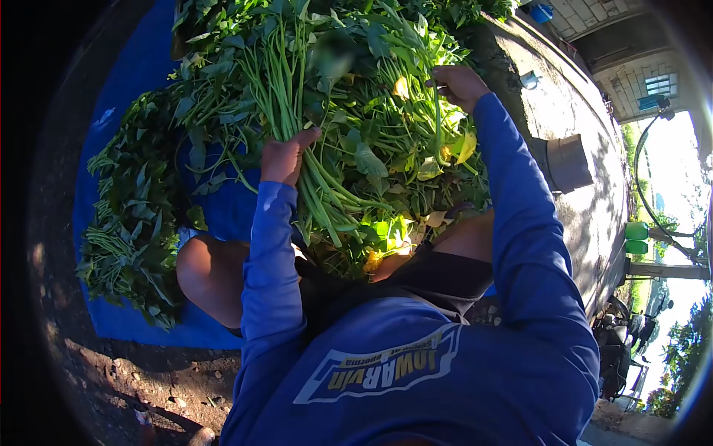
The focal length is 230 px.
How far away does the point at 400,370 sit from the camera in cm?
23.0

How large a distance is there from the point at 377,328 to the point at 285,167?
10.67 inches

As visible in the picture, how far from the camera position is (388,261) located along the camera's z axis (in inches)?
28.22

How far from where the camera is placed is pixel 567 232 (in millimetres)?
859

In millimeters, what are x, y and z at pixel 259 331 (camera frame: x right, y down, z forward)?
(-176, 152, 284)

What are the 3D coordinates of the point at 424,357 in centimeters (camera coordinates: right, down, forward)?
(5.5, 15.0, 23.4)

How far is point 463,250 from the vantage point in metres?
0.489

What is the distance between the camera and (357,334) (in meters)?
0.307

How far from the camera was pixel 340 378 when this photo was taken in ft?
0.771

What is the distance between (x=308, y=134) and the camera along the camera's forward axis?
1.071 feet

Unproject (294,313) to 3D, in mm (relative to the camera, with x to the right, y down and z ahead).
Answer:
(-129, 130, 324)

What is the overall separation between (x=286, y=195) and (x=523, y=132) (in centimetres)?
94.2

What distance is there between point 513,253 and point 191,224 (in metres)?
0.918

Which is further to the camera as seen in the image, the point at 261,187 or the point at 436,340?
the point at 261,187

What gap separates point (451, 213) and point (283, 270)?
0.687m

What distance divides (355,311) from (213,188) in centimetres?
64.9

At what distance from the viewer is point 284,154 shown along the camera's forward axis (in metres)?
0.301

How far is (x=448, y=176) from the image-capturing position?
0.739 metres

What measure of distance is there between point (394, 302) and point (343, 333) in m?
0.102
